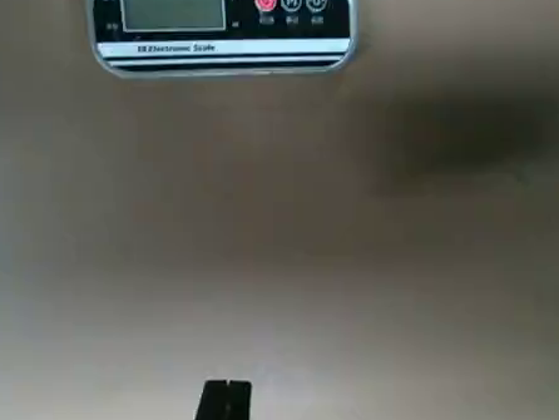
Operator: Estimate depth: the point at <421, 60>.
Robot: The depth is 12.8 inches.
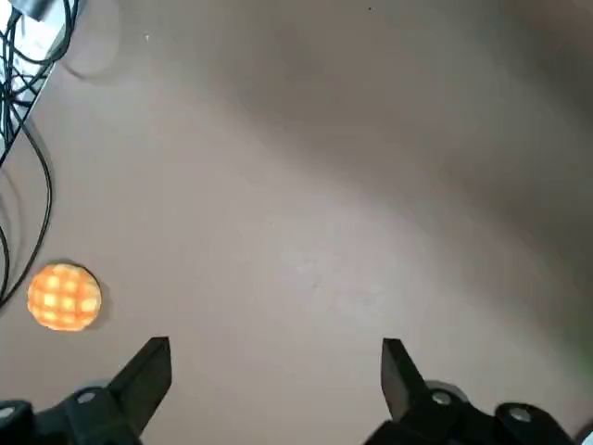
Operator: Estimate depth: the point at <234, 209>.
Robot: The depth is 19.7 inches.
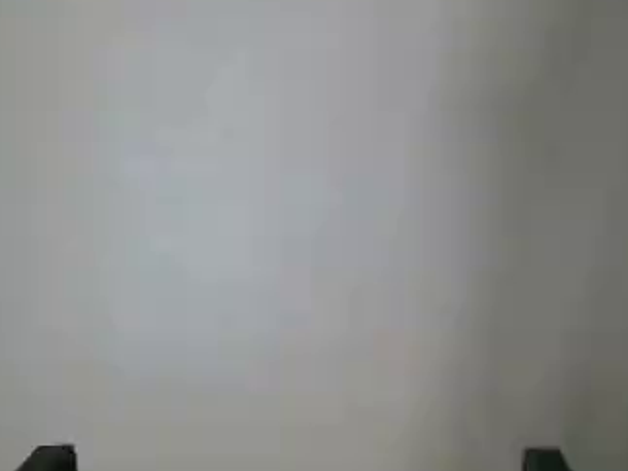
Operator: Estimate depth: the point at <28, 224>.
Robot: The depth is 24.7 inches.
